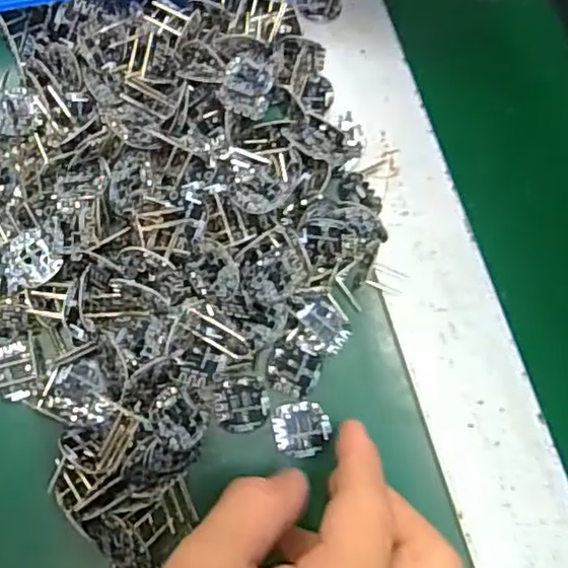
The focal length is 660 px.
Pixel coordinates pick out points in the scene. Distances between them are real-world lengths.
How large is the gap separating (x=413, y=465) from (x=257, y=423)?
2.63 inches

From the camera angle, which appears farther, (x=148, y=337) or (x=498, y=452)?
(x=498, y=452)

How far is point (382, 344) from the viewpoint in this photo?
0.309 metres

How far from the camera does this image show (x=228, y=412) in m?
0.289

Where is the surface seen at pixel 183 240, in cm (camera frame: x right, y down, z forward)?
(-4.0, -1.7, 26.1)

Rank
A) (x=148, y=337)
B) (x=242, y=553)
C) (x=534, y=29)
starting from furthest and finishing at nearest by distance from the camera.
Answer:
1. (x=534, y=29)
2. (x=148, y=337)
3. (x=242, y=553)

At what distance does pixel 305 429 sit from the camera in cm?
29.7

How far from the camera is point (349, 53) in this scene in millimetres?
327

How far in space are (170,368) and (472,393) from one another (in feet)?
0.433

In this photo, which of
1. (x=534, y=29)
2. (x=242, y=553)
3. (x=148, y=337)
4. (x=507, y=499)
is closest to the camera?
(x=242, y=553)

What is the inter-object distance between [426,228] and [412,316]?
42mm

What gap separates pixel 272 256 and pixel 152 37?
0.111m

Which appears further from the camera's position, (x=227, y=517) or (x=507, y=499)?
(x=507, y=499)

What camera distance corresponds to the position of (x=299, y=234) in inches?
11.30

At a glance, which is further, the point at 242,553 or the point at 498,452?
the point at 498,452

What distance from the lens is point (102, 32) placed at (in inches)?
10.82

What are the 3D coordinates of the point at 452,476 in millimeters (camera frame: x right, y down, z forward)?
(67, 77, 305)

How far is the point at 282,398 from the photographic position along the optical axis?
0.298 meters

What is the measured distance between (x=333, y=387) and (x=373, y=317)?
0.116 feet

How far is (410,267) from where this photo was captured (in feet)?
1.037

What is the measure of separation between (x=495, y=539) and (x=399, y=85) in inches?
7.96

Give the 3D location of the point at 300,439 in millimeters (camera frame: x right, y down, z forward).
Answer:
(5, 64, 296)

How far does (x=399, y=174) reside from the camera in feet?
1.059
